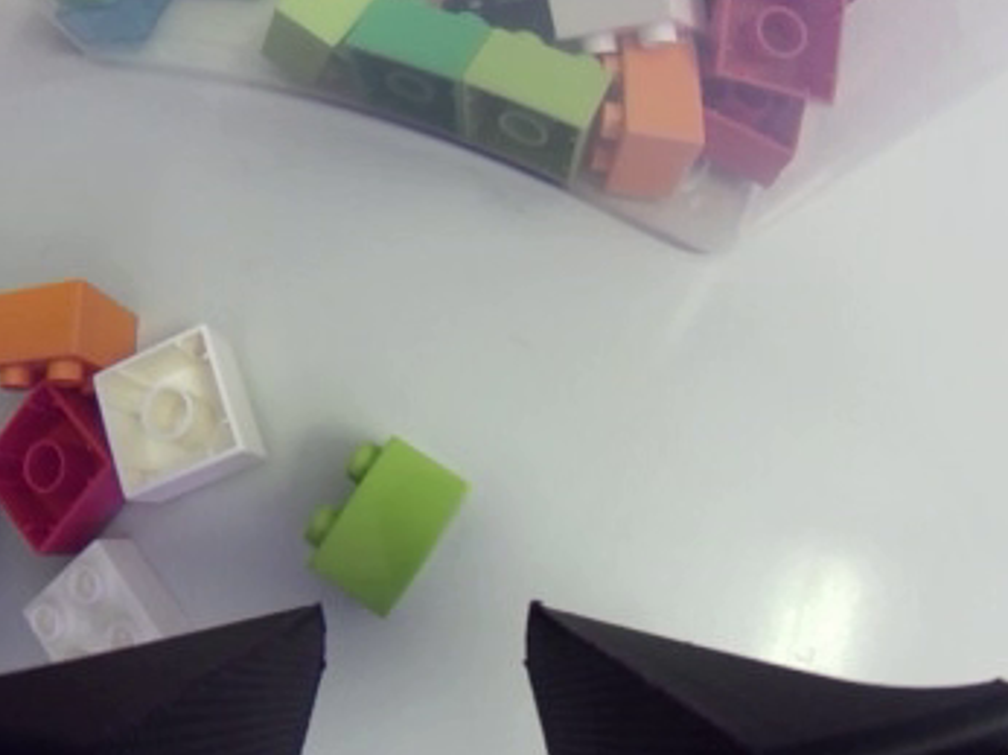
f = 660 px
> From this photo, how wide is the green brick seen at column 374, row 537, in cm?
Approximately 1.9 centimeters
> At what distance from the camera does the green brick seen at column 374, row 537 appear, in cm?
Approximately 12.7 centimeters
> The green brick seen at column 374, row 537 — real length, in cm?
Approximately 2.9 centimeters
